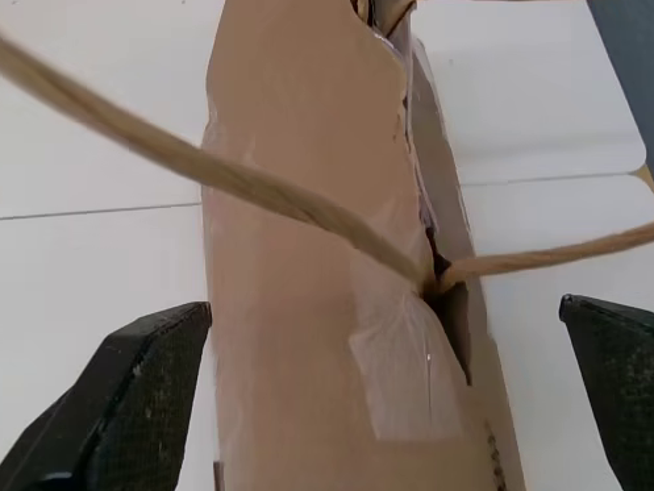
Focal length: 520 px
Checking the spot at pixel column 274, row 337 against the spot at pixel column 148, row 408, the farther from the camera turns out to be the spot at pixel column 274, row 337.
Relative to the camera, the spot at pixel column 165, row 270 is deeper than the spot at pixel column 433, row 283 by 139 mm.
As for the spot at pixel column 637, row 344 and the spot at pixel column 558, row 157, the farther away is the spot at pixel column 558, row 157.
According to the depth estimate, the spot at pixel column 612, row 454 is 84 mm from the camera.
